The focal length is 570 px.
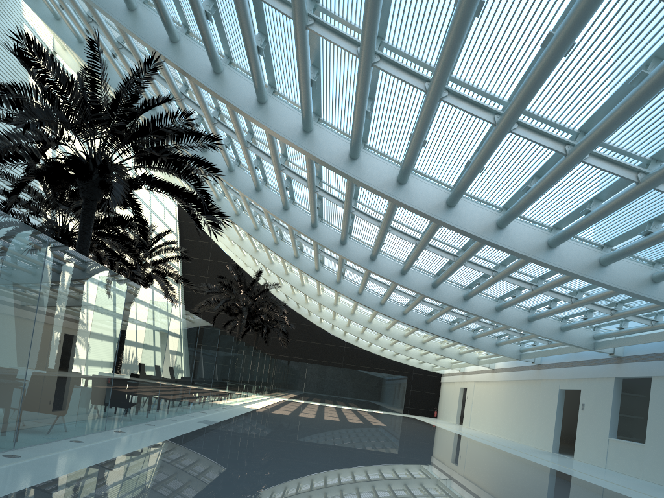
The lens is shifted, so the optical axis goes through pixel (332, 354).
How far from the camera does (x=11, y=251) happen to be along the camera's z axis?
6.25 metres

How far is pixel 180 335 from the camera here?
13.7 m

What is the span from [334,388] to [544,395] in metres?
19.7

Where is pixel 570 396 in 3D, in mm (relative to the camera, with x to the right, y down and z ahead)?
(12241, 2168, 28961)

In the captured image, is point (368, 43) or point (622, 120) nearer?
point (622, 120)

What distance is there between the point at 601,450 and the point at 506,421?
8955 millimetres

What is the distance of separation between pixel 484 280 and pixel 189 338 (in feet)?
25.4

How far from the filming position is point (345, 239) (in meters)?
15.5

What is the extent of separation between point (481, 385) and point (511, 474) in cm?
1898

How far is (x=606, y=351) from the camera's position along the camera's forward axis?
1597 cm

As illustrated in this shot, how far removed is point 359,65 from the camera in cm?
714

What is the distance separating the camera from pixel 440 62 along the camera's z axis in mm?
6290

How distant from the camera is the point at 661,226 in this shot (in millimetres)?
8483

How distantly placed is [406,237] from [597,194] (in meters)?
5.27

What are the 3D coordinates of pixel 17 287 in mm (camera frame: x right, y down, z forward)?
(-3595, -762, 6470)

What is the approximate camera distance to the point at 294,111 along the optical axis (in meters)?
10.0

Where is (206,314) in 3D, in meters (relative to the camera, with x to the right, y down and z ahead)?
(-9.06, -2.89, 40.81)

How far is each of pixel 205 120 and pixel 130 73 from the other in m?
2.10

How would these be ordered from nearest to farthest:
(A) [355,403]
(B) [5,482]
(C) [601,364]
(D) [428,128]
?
(B) [5,482] → (D) [428,128] → (C) [601,364] → (A) [355,403]

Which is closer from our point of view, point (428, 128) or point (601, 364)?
point (428, 128)

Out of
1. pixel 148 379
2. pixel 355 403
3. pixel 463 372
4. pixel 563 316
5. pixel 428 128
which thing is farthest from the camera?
pixel 355 403

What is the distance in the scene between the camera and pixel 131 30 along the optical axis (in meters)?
10.1

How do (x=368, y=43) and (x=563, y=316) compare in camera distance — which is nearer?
(x=368, y=43)
